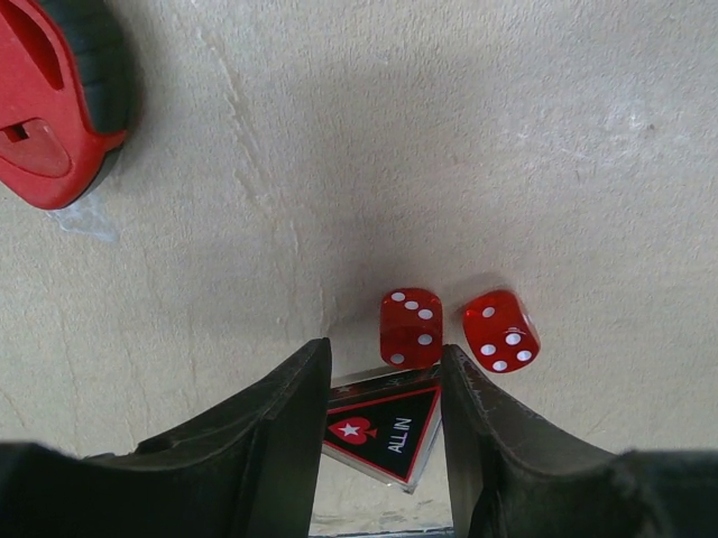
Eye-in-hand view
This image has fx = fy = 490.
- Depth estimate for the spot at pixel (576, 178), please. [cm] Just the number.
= 12.0
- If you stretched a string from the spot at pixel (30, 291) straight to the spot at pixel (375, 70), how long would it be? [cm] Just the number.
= 12.4
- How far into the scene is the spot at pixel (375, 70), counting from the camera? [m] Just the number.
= 0.110
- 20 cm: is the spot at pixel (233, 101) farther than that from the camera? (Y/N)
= N
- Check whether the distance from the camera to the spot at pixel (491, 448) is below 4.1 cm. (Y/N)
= N
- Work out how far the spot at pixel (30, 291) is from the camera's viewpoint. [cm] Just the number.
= 15.7
